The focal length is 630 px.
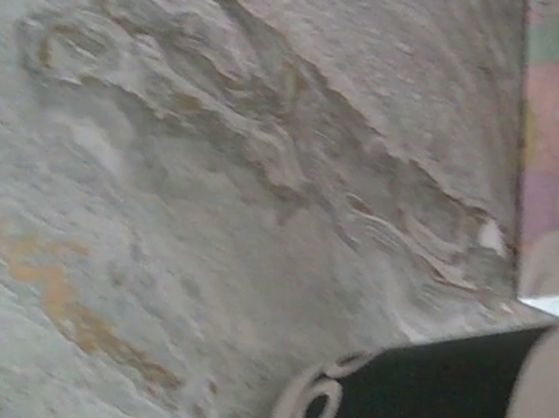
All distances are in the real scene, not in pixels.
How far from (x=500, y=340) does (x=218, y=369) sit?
0.095 m

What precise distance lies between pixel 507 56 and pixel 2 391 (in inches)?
11.89

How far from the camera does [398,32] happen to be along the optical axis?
0.958 ft

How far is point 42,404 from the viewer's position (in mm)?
172

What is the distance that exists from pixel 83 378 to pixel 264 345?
61 millimetres

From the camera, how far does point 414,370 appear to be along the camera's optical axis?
0.157 metres

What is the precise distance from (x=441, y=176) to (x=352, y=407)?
6.16 inches

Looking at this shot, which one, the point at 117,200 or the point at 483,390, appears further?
the point at 117,200

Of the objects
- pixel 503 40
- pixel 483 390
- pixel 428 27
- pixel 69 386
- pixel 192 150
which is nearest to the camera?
pixel 483 390

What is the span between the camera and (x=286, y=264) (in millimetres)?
229

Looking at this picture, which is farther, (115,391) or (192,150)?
(192,150)

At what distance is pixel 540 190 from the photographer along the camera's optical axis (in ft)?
1.068

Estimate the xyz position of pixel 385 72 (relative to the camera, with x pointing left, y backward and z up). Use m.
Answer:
(-0.048, -0.282, 0.061)

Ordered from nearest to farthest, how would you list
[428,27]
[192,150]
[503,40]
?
[192,150]
[428,27]
[503,40]

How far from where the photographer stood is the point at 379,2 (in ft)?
0.940

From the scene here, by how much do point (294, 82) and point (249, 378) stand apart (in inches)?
4.45

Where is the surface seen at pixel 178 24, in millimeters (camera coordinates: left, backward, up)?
(33, -220, 61)

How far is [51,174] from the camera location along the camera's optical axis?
7.30 inches

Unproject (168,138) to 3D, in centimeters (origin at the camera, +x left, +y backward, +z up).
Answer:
(3.5, -21.0, 2.2)

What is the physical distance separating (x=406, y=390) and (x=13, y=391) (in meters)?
0.101

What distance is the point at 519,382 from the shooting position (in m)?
0.127

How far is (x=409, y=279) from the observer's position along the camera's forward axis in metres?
0.267

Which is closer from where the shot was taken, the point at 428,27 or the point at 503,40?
the point at 428,27
